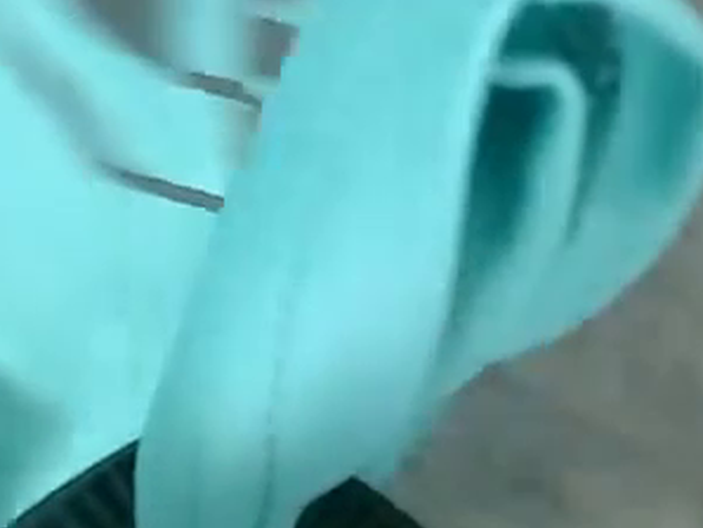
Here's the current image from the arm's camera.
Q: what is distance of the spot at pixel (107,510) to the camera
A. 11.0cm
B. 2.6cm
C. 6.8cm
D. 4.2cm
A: A.
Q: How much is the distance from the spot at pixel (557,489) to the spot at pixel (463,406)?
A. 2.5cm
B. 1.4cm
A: A.
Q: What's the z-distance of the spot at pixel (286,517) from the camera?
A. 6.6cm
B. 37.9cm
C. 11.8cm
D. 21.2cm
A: C.
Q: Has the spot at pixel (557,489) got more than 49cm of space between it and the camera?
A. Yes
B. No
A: B.
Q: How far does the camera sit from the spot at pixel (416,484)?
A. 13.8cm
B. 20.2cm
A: B.
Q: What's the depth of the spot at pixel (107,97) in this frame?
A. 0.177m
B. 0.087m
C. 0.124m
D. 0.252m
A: A.
